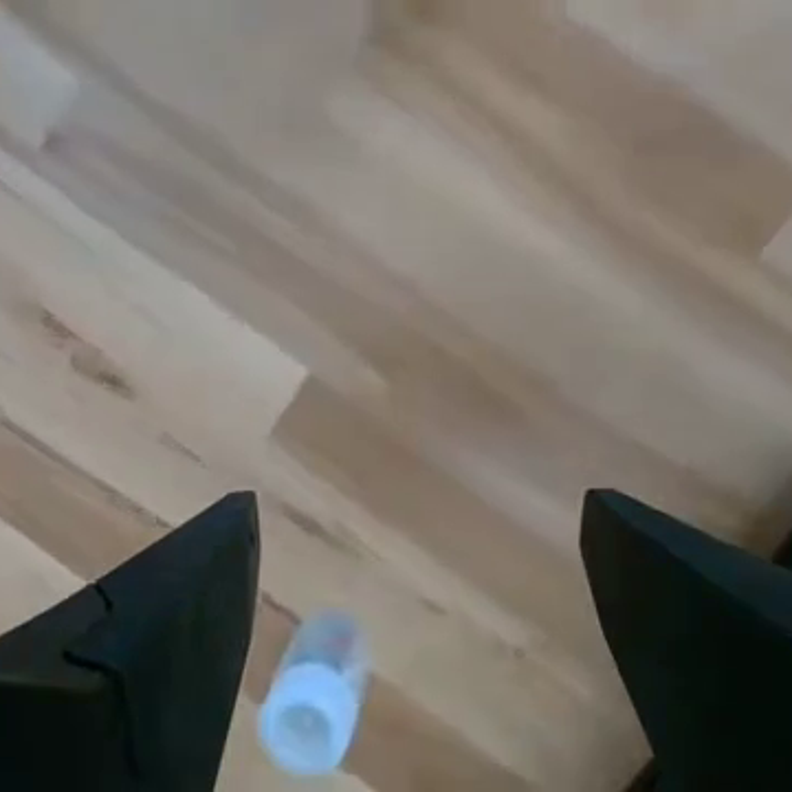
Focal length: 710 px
Question: Is the target, the white bottle at (309, 716), left or right of where the fingers are? Tell me briefly.
Answer: From what I can see, left.

Question: What forward advance puts the fingertips level with the white bottle at (309, 716)? (Unit: cm) Tell me briefly.
Answer: Approx. 9.1 centimetres.

Question: For the gripper to line up with the white bottle at (309, 716), what vertical move in the gripper's own frame is needed? (Unit: cm) Answer in a sentence.
Answer: Go 13.0 centimetres down.

